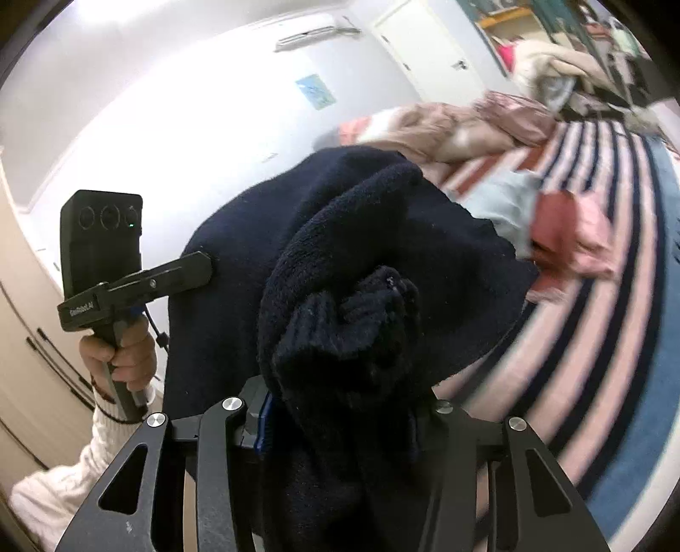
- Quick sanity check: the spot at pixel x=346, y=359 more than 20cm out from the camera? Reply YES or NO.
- NO
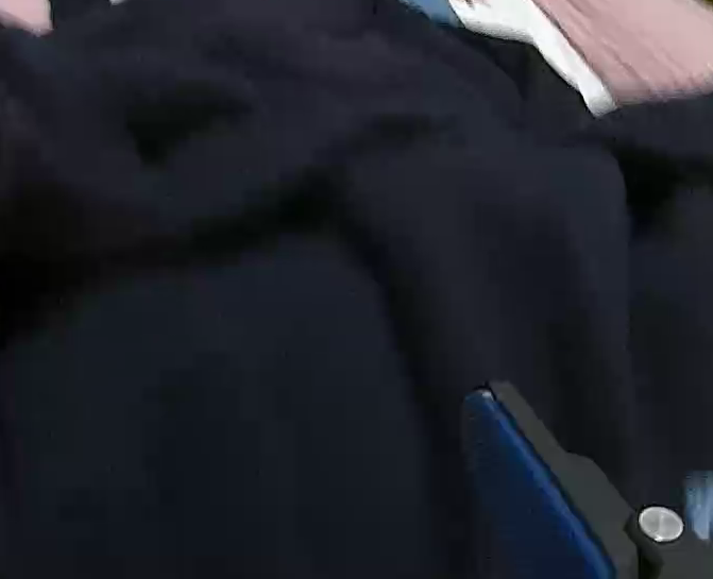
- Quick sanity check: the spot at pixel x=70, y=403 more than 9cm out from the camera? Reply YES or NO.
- YES
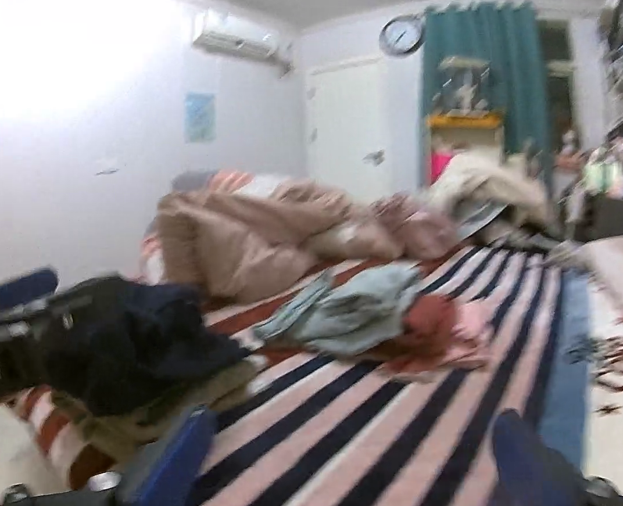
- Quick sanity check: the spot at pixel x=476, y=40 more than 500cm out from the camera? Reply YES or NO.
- NO
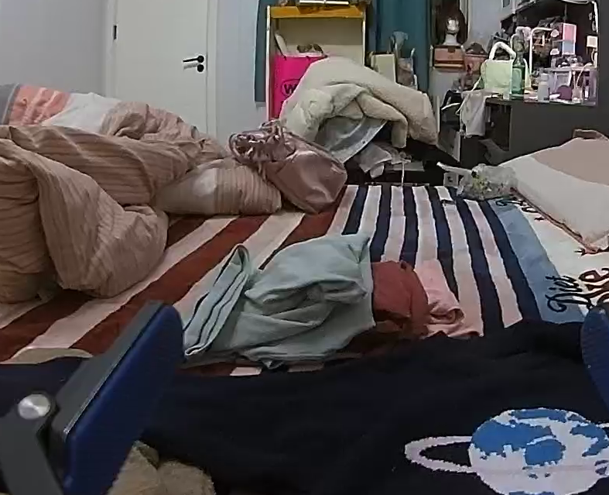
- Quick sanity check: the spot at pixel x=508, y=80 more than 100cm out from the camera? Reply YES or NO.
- YES
